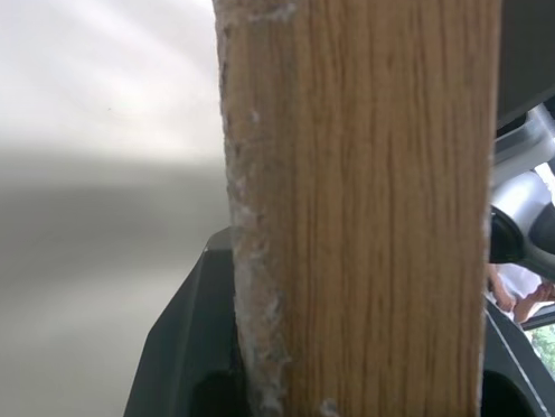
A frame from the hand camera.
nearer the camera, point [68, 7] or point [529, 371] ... point [529, 371]
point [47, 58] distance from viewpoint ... 0.19 metres
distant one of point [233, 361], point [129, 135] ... point [129, 135]
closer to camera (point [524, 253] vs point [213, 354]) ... point [213, 354]
